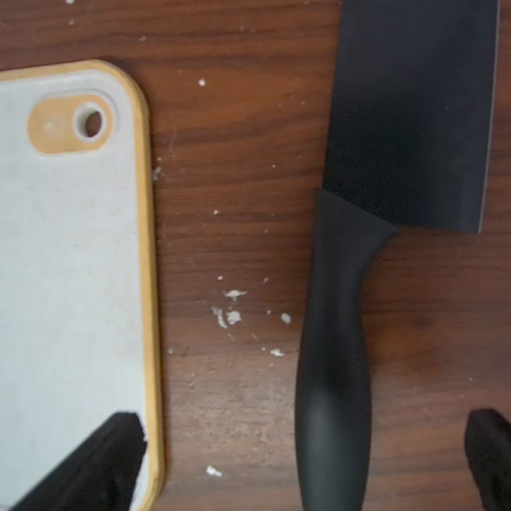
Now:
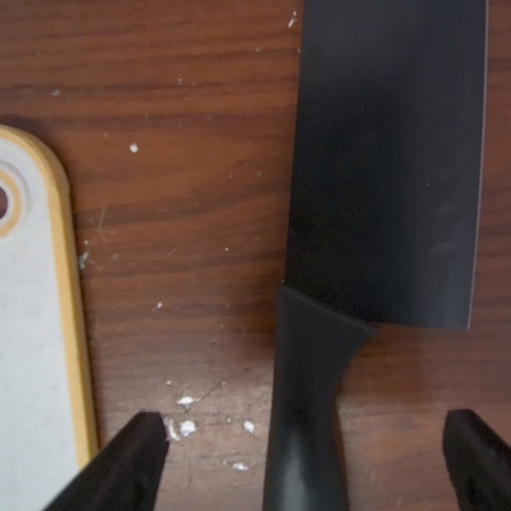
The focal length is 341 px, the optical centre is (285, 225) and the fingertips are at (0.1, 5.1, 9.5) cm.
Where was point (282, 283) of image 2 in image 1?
[320, 193]
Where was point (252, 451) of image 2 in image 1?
[288, 340]
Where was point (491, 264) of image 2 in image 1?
[501, 182]
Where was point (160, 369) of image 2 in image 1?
[214, 266]
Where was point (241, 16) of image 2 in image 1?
out of view
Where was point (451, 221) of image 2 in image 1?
[466, 138]
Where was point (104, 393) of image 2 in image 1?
[166, 285]
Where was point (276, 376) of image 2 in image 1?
[311, 268]
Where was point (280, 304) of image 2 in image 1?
[317, 207]
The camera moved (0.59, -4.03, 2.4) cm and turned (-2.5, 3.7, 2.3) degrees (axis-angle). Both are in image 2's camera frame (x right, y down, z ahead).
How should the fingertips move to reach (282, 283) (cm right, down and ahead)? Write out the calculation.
Same point in image 1: (320, 193)
Lens distortion: small
Without the rotation = (320, 193) rotated by (2.5, -3.7, -2.3) degrees = (296, 177)
Disparity in y = 177 - 283 = -106 px
Pixels from centre = 177 - 225 = -48 px
Depth = (focal length * move down - pixels from centre * move ahead) / disparity = (341 * (-4.03) - (-48) * 2.4) / (-106) = (-1374.23 - (-115.2)) / (-106) = -1259.03 / (-106) = 11.9 cm
Right of the camera = (x - centre x) * depth / focal length = (282 - 285) * 11.9 / 341 = -0.1 cm
Down from the camera = (y - centre y) * depth / focal length = (283 - 225) * 11.9 / 341 = 2.0 cm
From the fingertips = (right, down, depth) - fingertips = (-0.1, 2.0, 11.9) - (0.1, 5.1, 9.5) = (-0.2, -3.1, 2.4) cm
Between the fingers? no
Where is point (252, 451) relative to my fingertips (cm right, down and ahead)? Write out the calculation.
Same point in image 1: (288, 340)
Lens distortion: small
Without the rotation = (288, 340) rotated by (2.5, -3.7, -2.3) degrees = (270, 324)
Disparity in y = 324 - 451 = -127 px
Pixels from centre = 324 - 225 = 99 px
Depth = (focal length * move down - pixels from centre * move ahead) / disparity = (341 * (-4.03) - 99 * 2.4) / (-127) = (-1374.23 - 237.6) / (-127) = -1611.83 / (-127) = 12.7 cm
Right of the camera ≈ -1.3 cm
Down from the camera ≈ 7.9 cm
From the fingertips = (right, down, depth) - fingertips = (-1.3, 7.9, 12.7) - (0.1, 5.1, 9.5) = (-1.4, 2.8, 3.2) cm
Between the fingers? no
